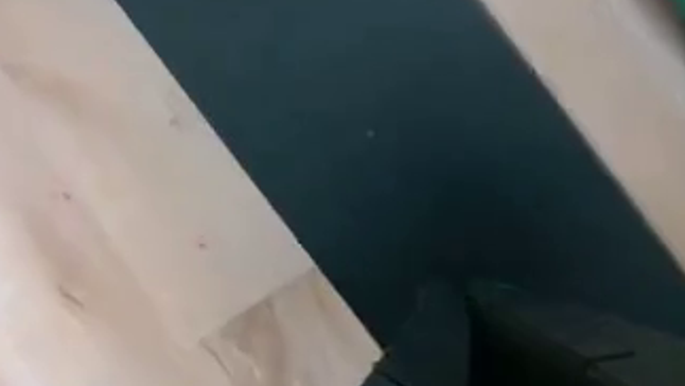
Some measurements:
Question: Give the depth of the surface at column 249, row 177 relative to the camera. Use mm.
Answer: Roughly 173 millimetres

Question: What is the direct line distance between the surface at column 111, row 327 and the surface at column 134, row 244, in mm?
Answer: Roughly 22 millimetres

Question: Please report the distance between the lens and the surface at column 217, row 308. Use mm.
Answer: Roughly 177 millimetres

Question: Estimate depth: the surface at column 124, row 211. Use mm.
Answer: Roughly 179 millimetres

Question: How far is the surface at column 308, row 119 to the surface at column 124, row 211, in mm?
Answer: Roughly 53 millimetres

